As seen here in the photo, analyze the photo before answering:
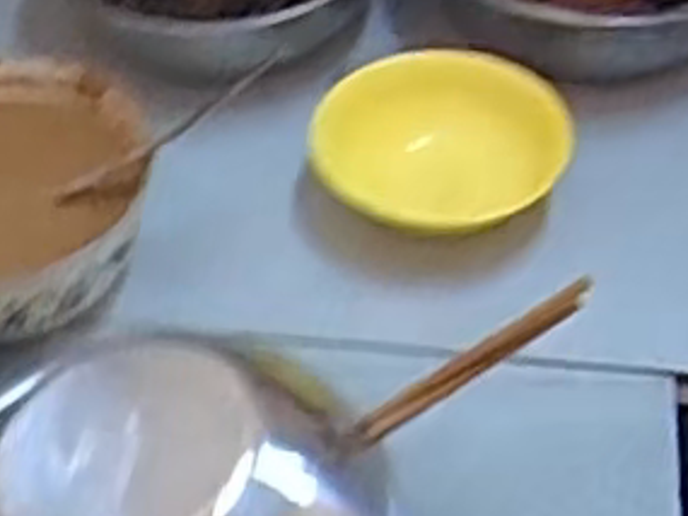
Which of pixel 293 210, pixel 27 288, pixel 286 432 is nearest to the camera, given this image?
pixel 286 432

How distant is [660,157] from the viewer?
98.3 centimetres

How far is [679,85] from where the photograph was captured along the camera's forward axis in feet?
3.282

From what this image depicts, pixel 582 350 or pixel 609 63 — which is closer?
pixel 582 350

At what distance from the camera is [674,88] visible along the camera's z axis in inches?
39.42

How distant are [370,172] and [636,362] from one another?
20.9 centimetres

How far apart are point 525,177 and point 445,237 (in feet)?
0.281

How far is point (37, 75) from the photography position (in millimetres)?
970

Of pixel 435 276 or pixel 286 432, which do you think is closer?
pixel 286 432

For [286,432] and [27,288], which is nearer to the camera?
[286,432]

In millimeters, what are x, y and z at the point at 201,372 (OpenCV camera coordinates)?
(-70, 56, 723)

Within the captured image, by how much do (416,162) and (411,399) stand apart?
259 millimetres

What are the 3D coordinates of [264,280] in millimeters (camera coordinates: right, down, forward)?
(-50, 14, 928)

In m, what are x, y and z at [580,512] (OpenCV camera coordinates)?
(0.131, 0.141, 0.834)

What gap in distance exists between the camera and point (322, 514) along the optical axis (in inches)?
28.15

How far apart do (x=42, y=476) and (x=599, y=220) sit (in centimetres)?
41.0

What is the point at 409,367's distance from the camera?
895 millimetres

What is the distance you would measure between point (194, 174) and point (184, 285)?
86 mm

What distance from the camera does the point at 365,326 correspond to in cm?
90.9

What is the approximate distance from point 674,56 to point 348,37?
0.218 meters

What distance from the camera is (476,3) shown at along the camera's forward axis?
98.6 cm

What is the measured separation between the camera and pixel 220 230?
0.948 m

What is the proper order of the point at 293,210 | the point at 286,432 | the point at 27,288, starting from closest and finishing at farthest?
1. the point at 286,432
2. the point at 27,288
3. the point at 293,210
